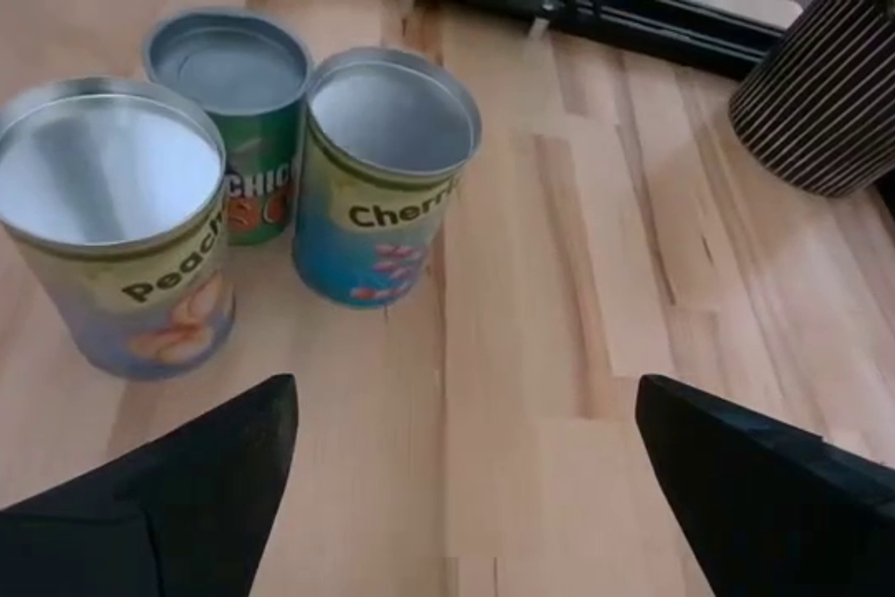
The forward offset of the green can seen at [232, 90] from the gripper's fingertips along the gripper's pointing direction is 5 inches.
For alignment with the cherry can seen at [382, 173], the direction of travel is left.
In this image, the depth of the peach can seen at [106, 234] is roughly 6 inches.
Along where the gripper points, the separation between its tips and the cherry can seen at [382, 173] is 4 inches.
